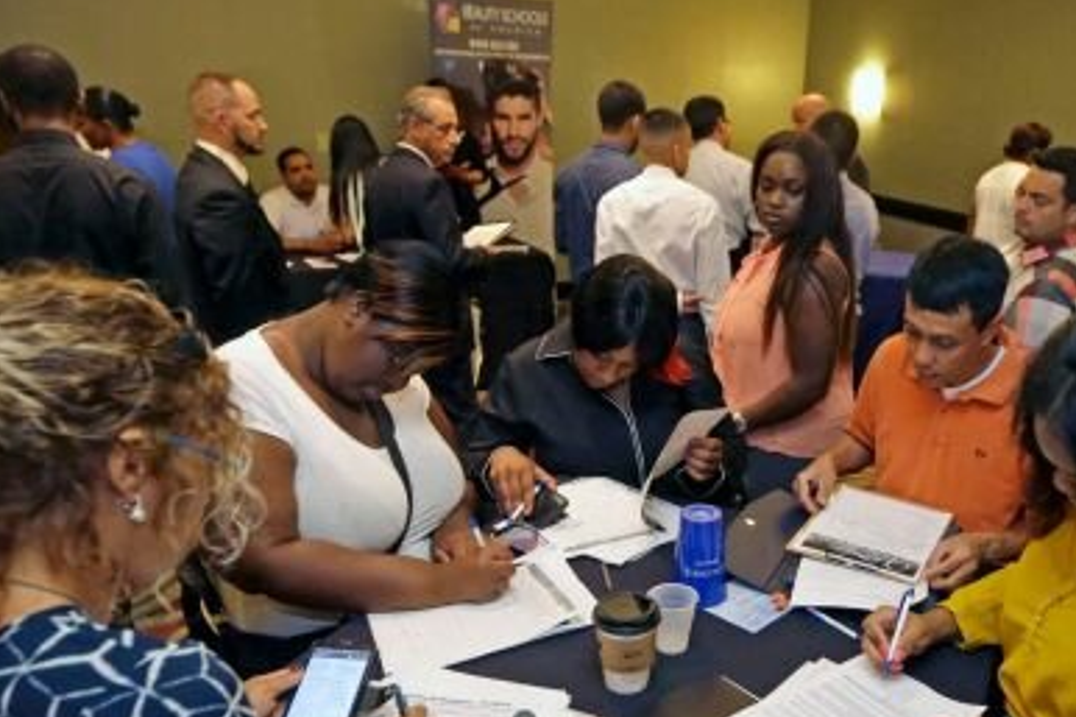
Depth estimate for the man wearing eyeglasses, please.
The man wearing eyeglasses sits about 3.20 m away.
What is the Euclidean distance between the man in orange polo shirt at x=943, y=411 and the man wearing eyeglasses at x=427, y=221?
Estimated: 1.86 m.
